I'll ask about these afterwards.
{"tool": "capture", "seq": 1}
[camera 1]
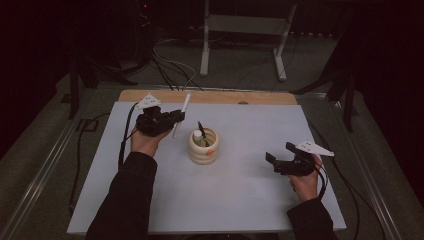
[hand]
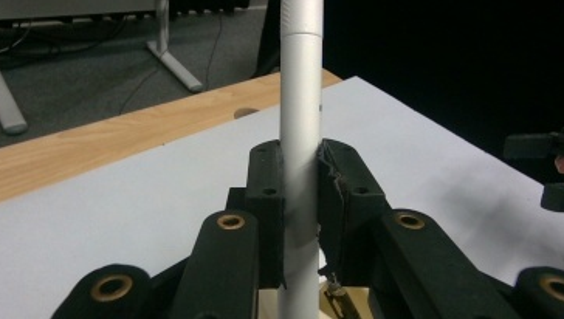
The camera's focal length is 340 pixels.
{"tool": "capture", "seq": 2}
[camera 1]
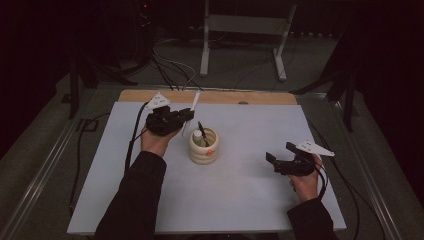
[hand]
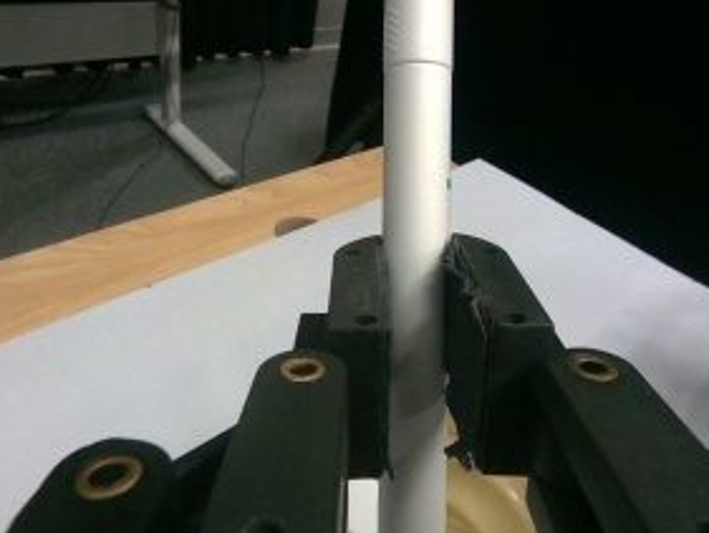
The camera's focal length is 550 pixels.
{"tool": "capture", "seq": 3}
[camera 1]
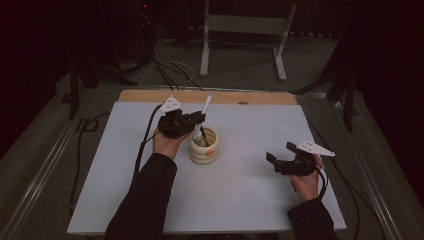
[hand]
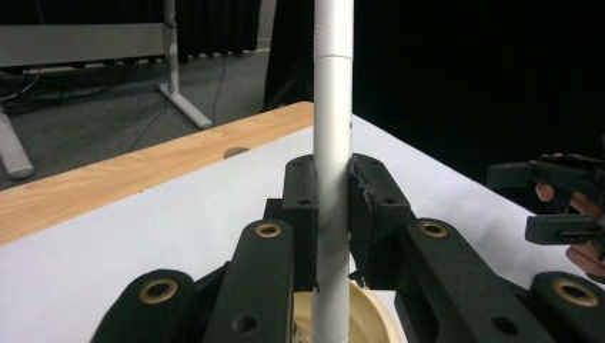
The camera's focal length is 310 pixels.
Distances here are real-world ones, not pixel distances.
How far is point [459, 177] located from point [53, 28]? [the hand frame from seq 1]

2.057 m

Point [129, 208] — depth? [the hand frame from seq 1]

0.304 m

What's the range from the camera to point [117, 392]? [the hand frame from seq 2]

0.302 m

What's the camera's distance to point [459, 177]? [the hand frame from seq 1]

0.466 m

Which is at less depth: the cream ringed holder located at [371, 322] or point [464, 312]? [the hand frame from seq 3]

point [464, 312]

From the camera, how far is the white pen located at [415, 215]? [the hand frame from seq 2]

0.094 m

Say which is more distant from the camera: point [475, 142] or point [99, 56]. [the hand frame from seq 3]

point [99, 56]

